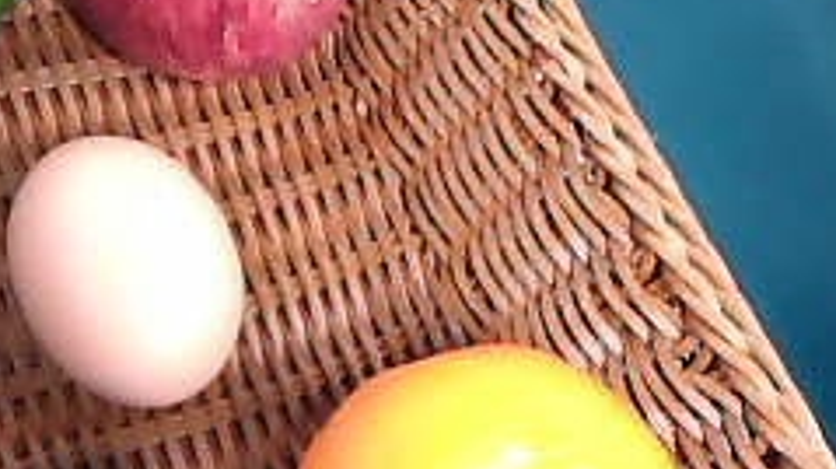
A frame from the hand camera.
Could you tell me the width of the egg? Tell me briefly.
=> The physical width of the egg comes out to 2.1in.
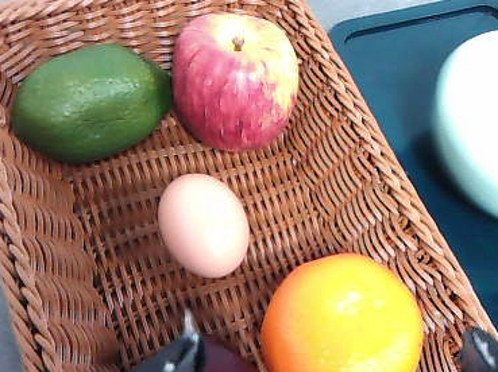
Could you tell me the width of the green fruit? Tell me briefly.
=> The physical width of the green fruit comes out to 2.2in.
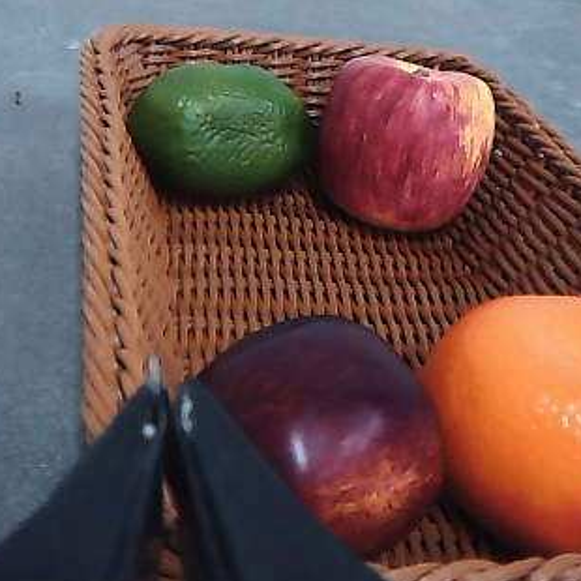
Could you tell me the width of the red apple @ (x=405, y=128)? Tell me briefly.
=> The physical width of the red apple @ (x=405, y=128) comes out to 2.7in.
